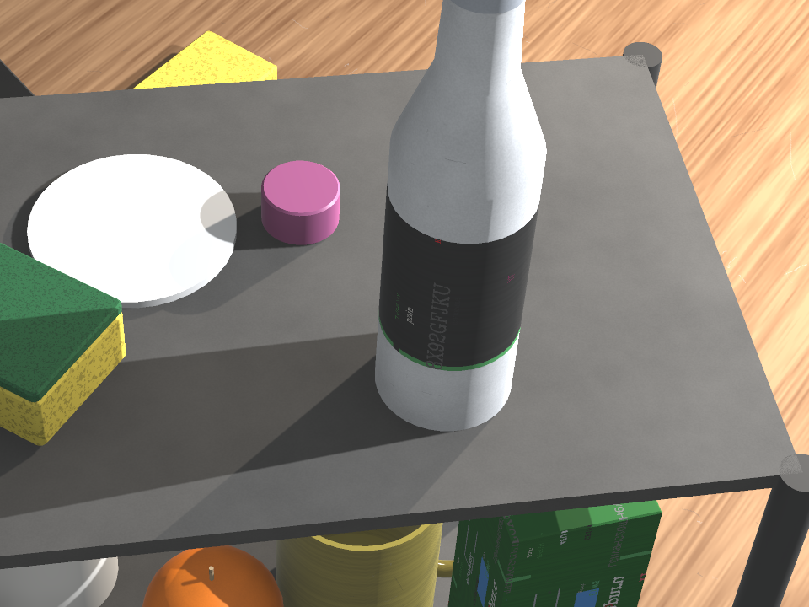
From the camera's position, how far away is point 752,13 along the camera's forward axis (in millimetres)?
1478

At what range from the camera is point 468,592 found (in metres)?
0.937

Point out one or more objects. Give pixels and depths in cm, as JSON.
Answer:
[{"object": "coaster", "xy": [135, 228], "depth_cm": 85.4}]

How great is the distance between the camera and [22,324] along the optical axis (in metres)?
0.770

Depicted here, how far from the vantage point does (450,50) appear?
659 mm

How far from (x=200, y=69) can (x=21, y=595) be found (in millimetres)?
470

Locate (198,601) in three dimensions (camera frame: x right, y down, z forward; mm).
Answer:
(-110, 159, 988)

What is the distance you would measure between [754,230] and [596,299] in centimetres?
49.6

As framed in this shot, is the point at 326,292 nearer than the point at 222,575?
Yes

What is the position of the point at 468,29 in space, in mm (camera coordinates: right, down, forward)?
(22, -96, 648)

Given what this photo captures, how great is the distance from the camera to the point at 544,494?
2.525ft

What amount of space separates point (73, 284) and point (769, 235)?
0.659 meters

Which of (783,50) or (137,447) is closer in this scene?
(137,447)

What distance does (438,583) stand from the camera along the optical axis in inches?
42.81

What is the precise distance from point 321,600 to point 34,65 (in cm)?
56.4

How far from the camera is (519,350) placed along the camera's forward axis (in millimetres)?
822

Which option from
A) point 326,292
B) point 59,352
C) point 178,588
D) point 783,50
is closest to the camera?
point 59,352

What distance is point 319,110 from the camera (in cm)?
92.2
